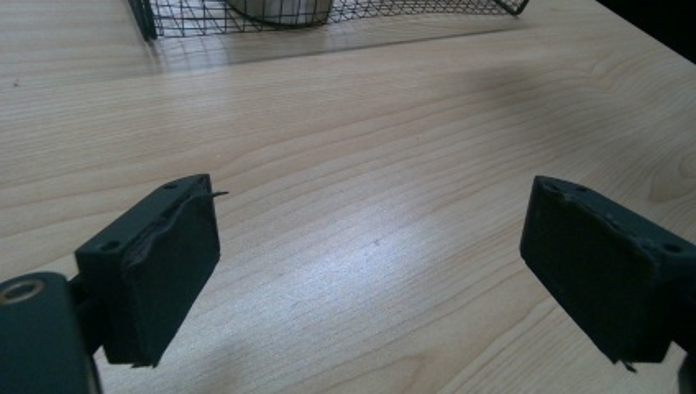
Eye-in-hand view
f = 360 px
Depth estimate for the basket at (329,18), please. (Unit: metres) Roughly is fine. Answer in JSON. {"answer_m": 0.29}
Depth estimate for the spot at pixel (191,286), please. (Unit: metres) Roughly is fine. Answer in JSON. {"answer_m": 0.09}
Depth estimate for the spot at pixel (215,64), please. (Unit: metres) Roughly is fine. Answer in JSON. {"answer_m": 0.23}
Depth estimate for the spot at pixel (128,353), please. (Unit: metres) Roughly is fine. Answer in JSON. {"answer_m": 0.07}
